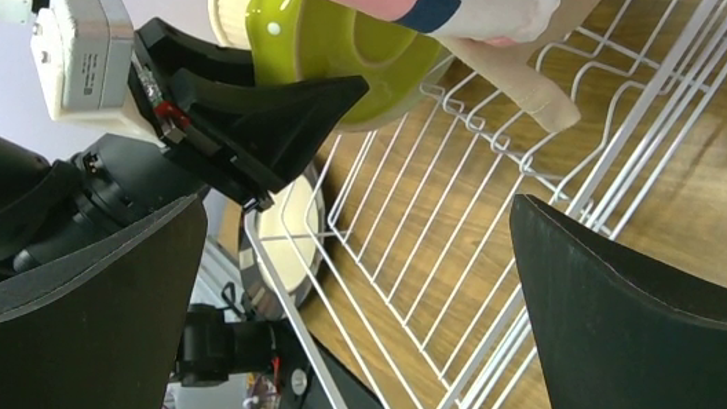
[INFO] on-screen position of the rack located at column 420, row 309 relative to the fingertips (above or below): below
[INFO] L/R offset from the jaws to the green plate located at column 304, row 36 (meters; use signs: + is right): -0.032
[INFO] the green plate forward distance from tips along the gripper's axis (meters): 0.149
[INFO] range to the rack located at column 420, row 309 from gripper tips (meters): 0.386
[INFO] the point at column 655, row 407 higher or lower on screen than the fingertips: lower
